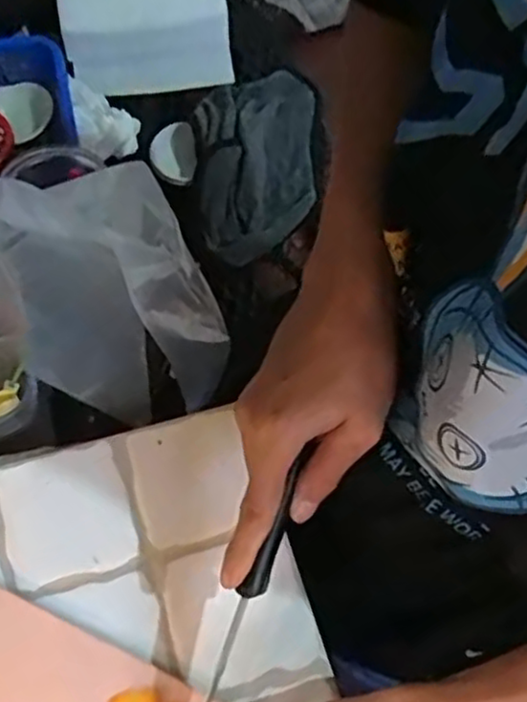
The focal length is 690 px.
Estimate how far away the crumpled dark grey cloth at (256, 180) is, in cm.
73.4
